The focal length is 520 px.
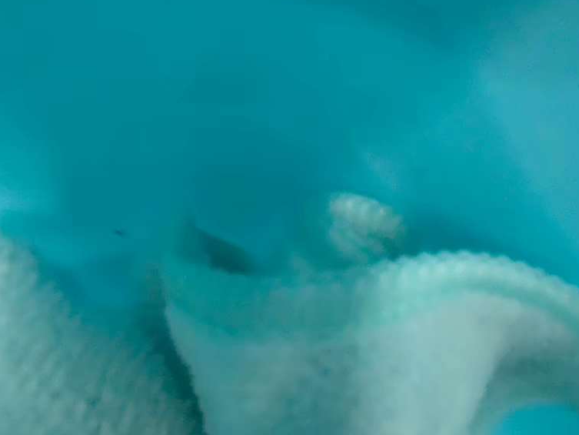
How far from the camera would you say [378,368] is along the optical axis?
78mm

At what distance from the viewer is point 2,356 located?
7.8 centimetres

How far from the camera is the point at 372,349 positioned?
77 mm

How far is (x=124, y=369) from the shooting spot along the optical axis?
0.265ft

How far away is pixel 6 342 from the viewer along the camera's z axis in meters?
0.078

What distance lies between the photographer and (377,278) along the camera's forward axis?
7.7cm

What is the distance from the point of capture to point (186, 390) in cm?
8.3

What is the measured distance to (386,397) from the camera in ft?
0.254
